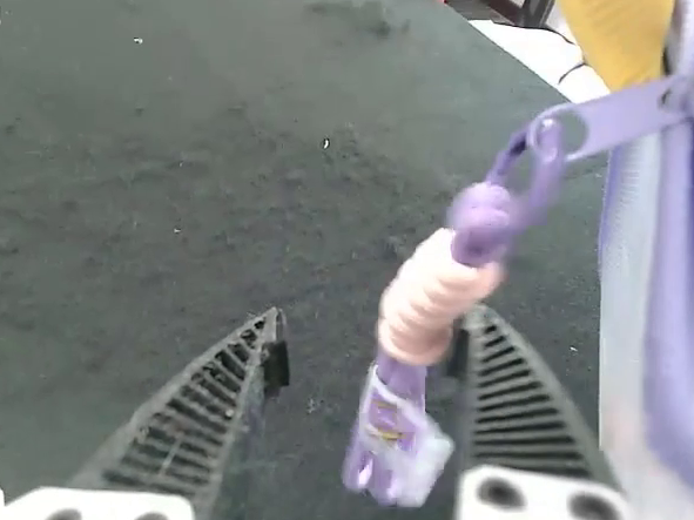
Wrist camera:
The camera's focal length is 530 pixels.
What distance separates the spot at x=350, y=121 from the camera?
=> 43.4 cm
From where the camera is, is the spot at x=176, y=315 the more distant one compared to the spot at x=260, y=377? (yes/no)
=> yes
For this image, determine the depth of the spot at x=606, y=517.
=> 7.8 cm
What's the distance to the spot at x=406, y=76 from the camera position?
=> 50.4 cm
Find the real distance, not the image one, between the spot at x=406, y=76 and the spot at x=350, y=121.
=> 10.6 cm
